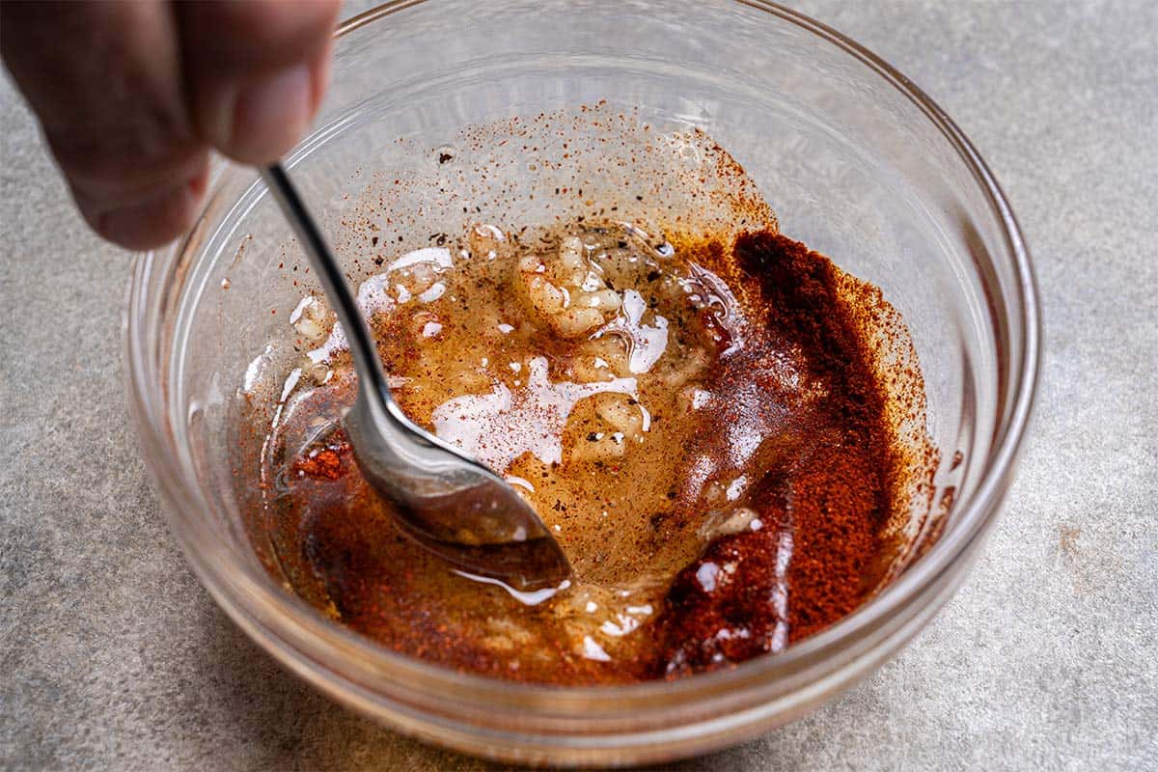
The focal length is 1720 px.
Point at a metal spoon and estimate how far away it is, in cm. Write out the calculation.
Position in the image: (422, 458)
Endpoints: (261, 170), (515, 587)
Size in the image = sqrt((515 - 261)^2 + (587 - 170)^2) = 488 px
Actual size: about 8.8 cm
Depth = focal length * actual size / size in the image = 1720 * 8.8 / 488 = 31.0 cm
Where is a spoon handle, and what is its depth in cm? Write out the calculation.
Position in the image: (330, 280)
Endpoints: (272, 164), (390, 400)
Size in the image = sqrt((390 - 272)^2 + (400 - 164)^2) = 264 px
Actual size: about 4.4 cm
Depth = focal length * actual size / size in the image = 1720 * 4.4 / 264 = 28.7 cm
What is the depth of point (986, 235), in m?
0.314
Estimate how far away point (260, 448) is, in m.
0.330
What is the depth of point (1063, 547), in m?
0.337
